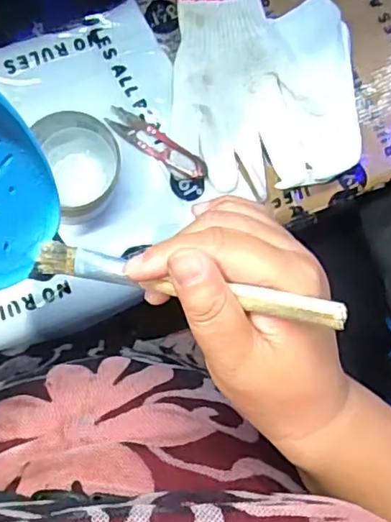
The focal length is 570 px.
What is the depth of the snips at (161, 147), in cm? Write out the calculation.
Opposite edges: (110, 109), (206, 174)
True span across the view ≈ 10.5 cm
Apparent span = √((206 - 110)² + (174 - 109)²) = 116 px
Distance from the camera = focal length · true span / apparent span = 570 · 10.5 / 116 = 51.6 cm
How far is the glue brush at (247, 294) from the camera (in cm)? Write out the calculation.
Opposite edges: (37, 255), (348, 314)
True span across the view ≈ 14.6 cm
Apparent span = √((348 - 37)² + (314 - 255)²) = 317 px
Distance from the camera = focal length · true span / apparent span = 570 · 14.6 / 317 = 26.3 cm
